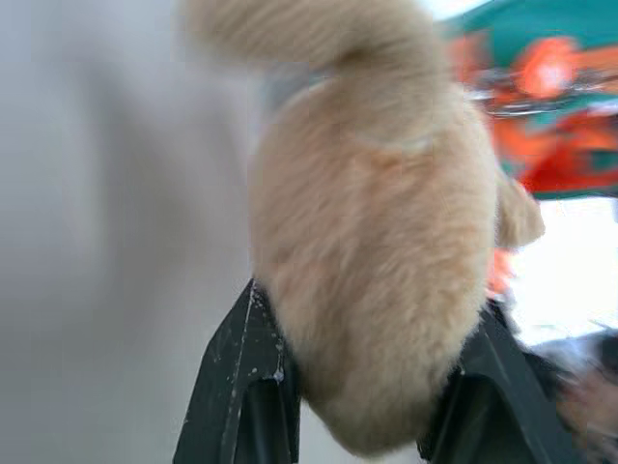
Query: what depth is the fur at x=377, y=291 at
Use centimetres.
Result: Its depth is about 5.8 cm.
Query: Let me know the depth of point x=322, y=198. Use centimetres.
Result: The camera is 6.1 cm from point x=322, y=198.
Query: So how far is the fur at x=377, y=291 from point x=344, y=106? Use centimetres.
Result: Around 2.9 cm.
